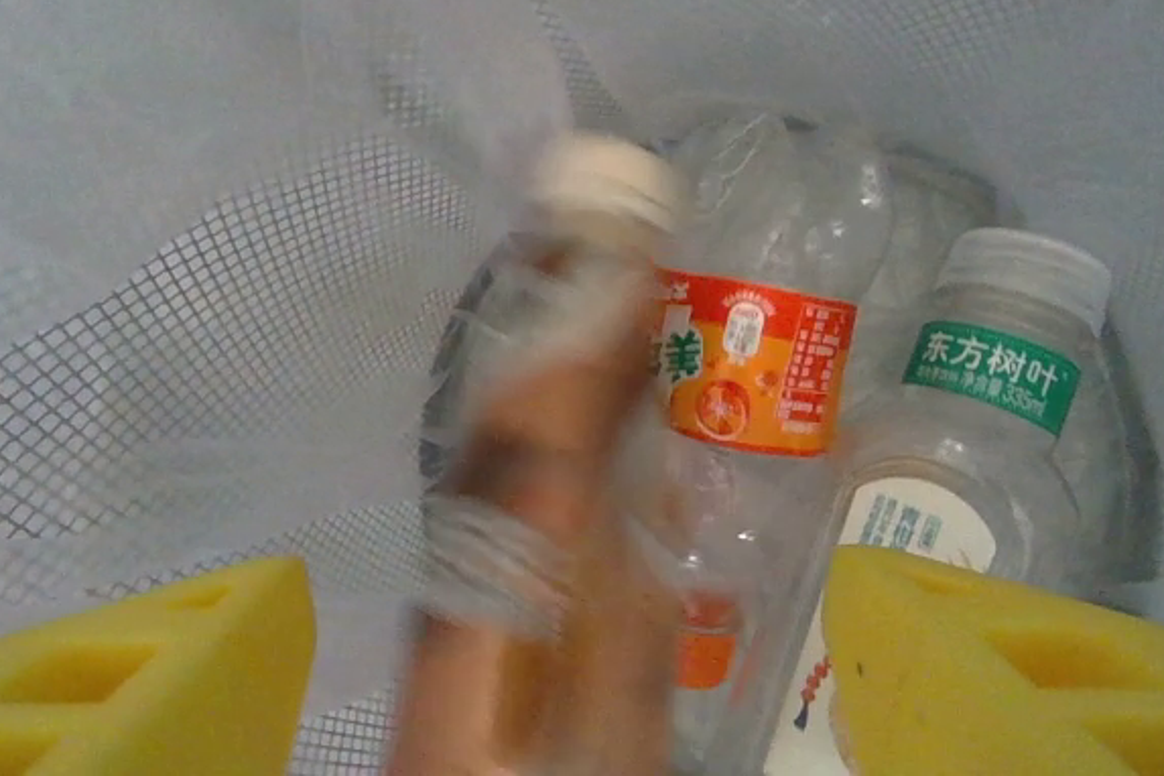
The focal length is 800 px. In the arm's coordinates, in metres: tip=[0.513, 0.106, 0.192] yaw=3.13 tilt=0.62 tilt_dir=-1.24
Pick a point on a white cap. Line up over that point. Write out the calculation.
White cap: pixel (1037, 267)
Where the gripper would land: (675, 482)
Offset right in the image ≈ 0.096 m
Offset up in the image ≈ 0.054 m
Image right, in the arm's axes = (cos(yaw), sin(yaw)) = (cos(3.13), sin(3.13)) = (-1.000, 0.012)
Image up, in the arm's axes = (-sin(yaw), cos(yaw)) = (-0.012, -1.000)
Move = offset right × image right + offset up × image up = 0.096 × (-1.000, 0.012) + 0.054 × (-0.012, -1.000) = (-0.097, -0.053) m
Target = tip + move = (0.513, 0.106) + (-0.097, -0.053) = (0.416, 0.053) m
Distance to move = √((-0.097)² + (-0.053)²) = 0.111 m
Lined up to begin with (within 0.02 m)? 0.111 ≥ 0.02, so no
